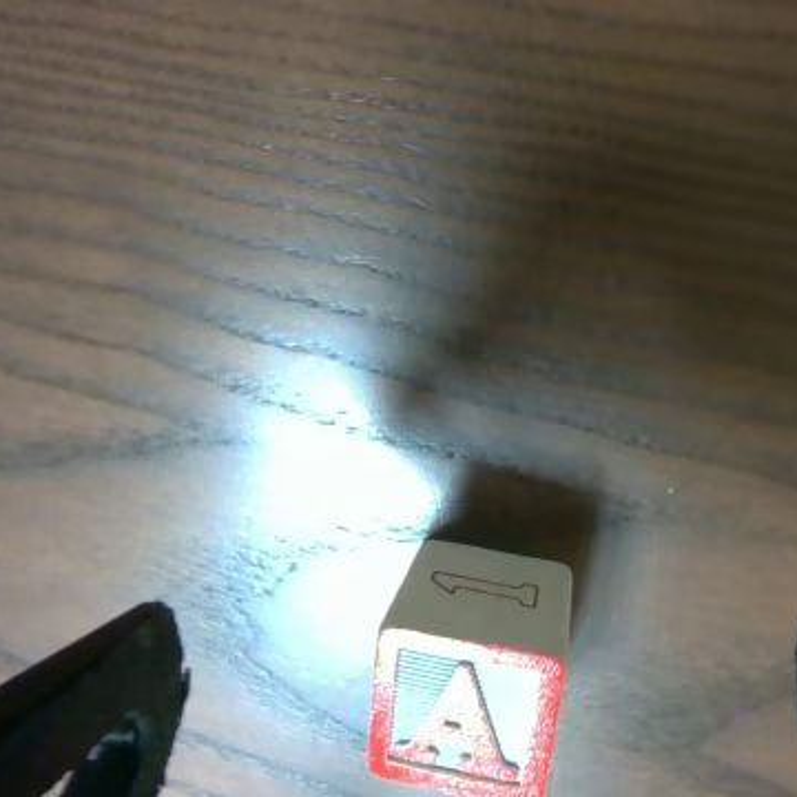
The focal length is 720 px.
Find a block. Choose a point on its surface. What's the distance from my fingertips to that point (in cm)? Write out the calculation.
Where the fingertips would meet: pixel (479, 659), depth ≈ 9.5 cm
Block: pixel (474, 634), depth ≈ 11.1 cm
Ahead = object depth - fingertip depth = 11.1 - 9.5 = 1.6 cm
Right of the fingertips ≈ -0.1 cm
Down from the fingertips ≈ 0.2 cm
Straight-line distance = √(ahead² + right² + down²) = √(1.6² + (-0.1)² + 0.2²) = 1.6 cm
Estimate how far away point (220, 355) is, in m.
0.136
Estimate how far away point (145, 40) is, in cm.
12.3
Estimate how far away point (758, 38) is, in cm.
10.9
